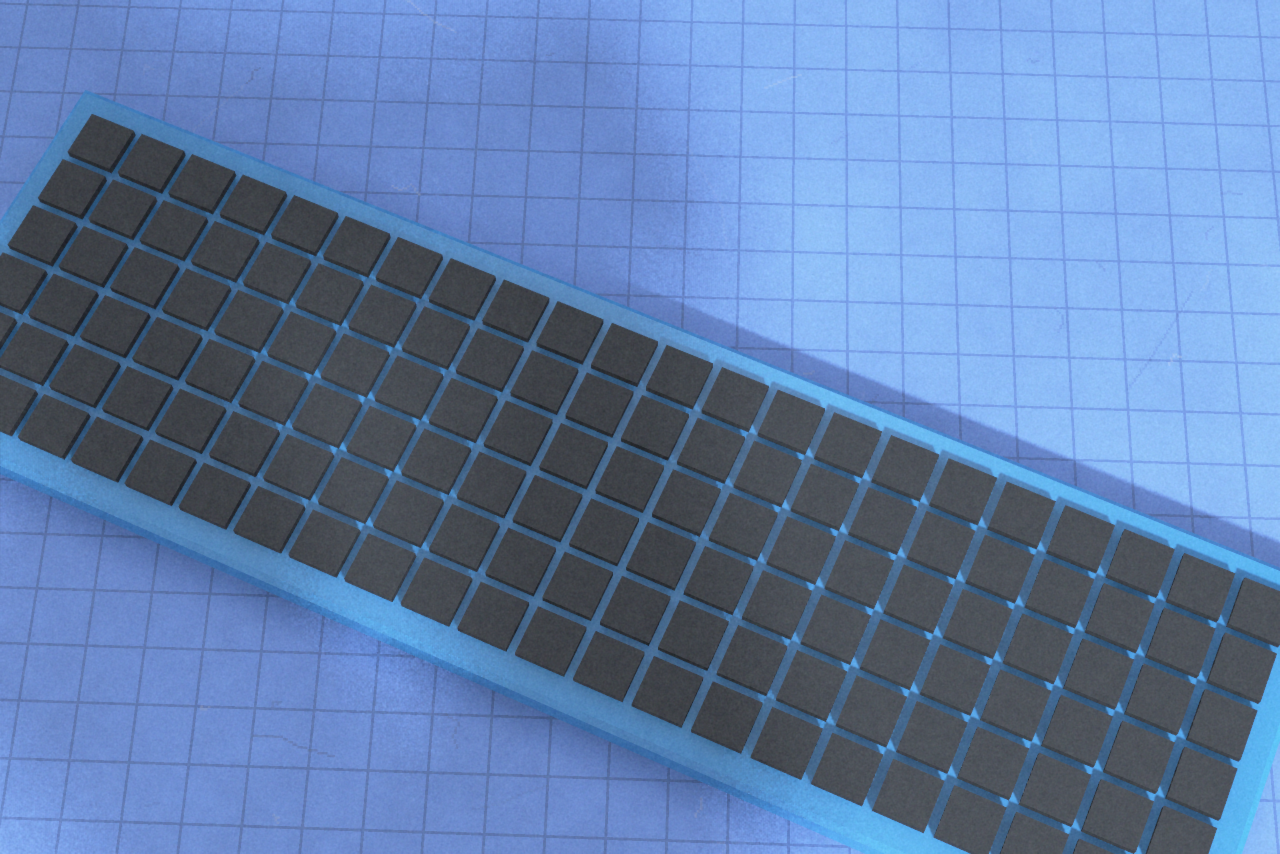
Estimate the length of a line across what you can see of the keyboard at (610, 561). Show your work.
Physical size ≈ 13.1 cm
Endpoints: (549, 714), (701, 336)
Apparent size = sqrt((701 - 549)^2 + (714 - 336)^2) = 407 px
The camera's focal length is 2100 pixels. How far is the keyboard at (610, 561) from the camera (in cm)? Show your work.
Distance from the camera = focal length * physical size / apparent size = 2100 * 13.1 / 407 = 67.6 cm
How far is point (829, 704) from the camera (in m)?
0.615
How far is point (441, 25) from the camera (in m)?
0.731
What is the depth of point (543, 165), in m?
0.708
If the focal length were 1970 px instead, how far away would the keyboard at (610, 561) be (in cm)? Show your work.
Distance from the camera = focal length * physical size / apparent size = 1970 * 13.1 / 407 = 63.4 cm
